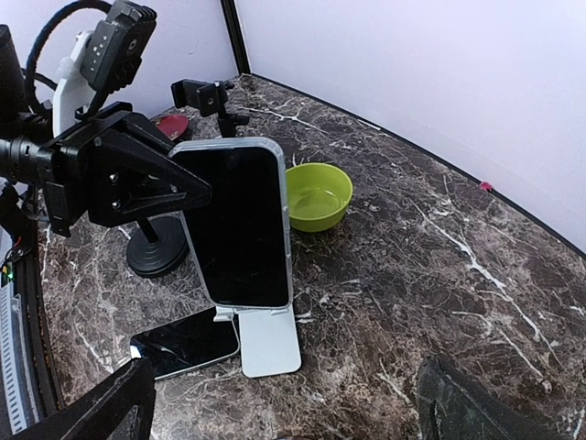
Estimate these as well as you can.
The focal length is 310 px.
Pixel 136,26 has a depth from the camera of 13.6 centimetres.
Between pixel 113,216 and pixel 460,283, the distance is 38.4 centimetres.
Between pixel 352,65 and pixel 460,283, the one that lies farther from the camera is pixel 352,65.
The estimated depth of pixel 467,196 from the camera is 44.2 centimetres.
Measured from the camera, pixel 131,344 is 35.9 centimetres away.
